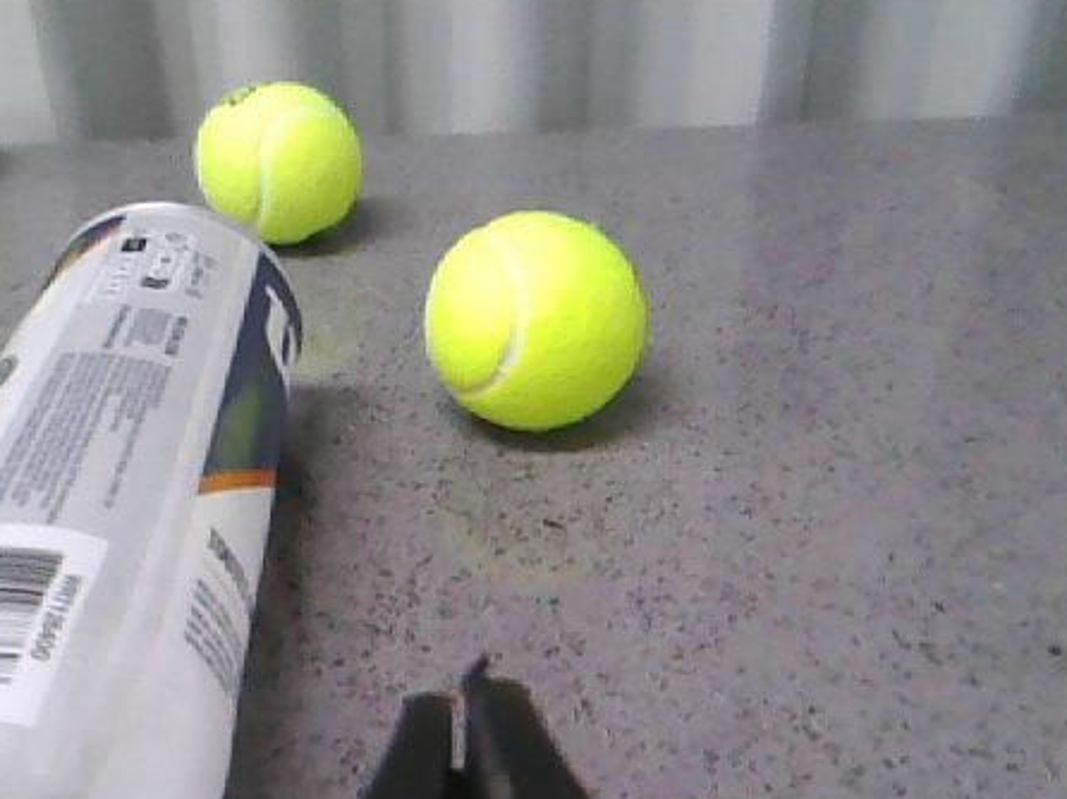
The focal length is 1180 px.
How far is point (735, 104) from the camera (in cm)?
64.2
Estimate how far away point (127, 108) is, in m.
0.67
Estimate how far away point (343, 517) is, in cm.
33.3
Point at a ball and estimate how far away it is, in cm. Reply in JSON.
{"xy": [273, 151], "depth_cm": 46.3}
